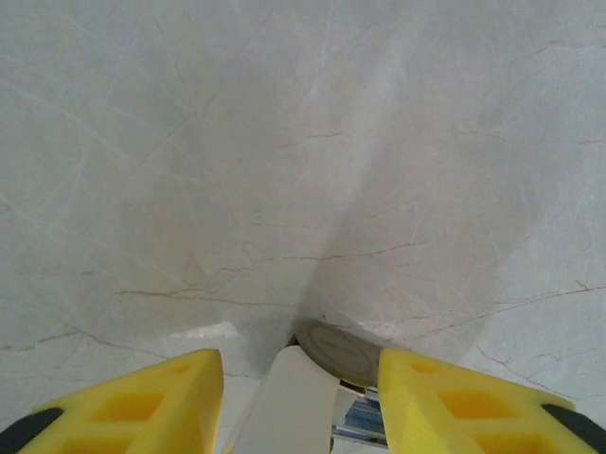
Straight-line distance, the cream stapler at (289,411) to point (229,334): 34 mm.
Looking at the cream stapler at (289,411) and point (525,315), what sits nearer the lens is the cream stapler at (289,411).
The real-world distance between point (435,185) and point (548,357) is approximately 88 mm.
